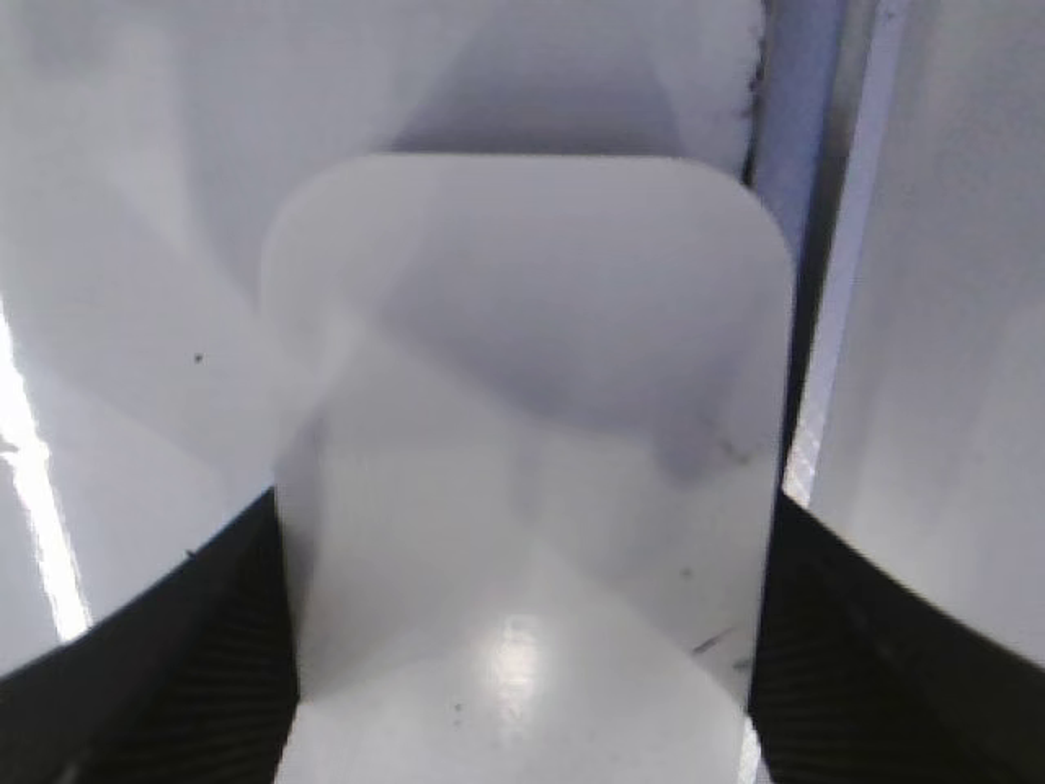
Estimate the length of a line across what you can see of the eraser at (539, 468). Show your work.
Actual size ≈ 5.9 cm
Edges: (278, 468), (776, 468)
Size in the image = 776 - 278 = 498 px
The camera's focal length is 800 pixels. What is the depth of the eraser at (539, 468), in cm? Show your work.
Distance from the camera = focal length * actual size / size in the image = 800 * 5.9 / 498 = 9.5 cm
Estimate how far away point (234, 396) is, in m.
0.128
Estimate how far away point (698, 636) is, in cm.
9.9
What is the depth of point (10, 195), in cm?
11.3
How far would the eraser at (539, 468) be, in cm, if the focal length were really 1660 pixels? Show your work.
Distance from the camera = focal length * actual size / size in the image = 1660 * 5.9 / 498 = 19.7 cm
